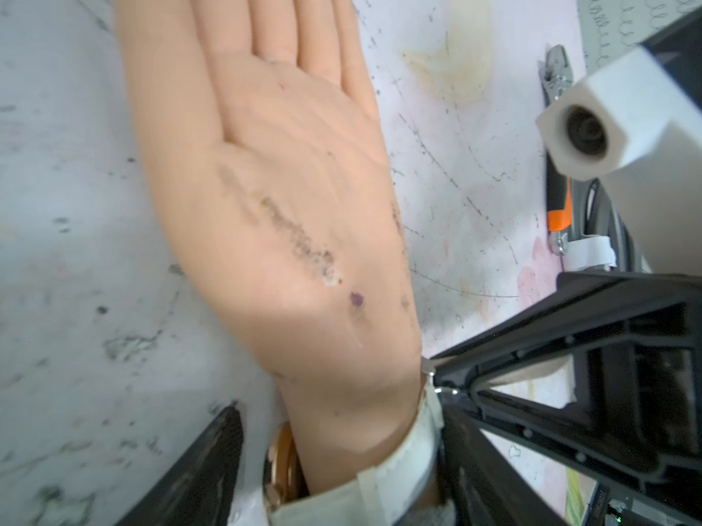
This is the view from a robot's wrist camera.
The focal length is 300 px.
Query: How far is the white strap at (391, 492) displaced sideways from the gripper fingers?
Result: Close to 1.4 centimetres to the right.
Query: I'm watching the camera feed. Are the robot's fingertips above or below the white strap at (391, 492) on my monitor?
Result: In the picture, the robot's fingertips are above the white strap at (391, 492).
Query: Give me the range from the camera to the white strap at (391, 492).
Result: It's 8.0 centimetres away.
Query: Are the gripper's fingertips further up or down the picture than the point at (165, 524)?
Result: In the picture, the gripper's fingertips appear further up.
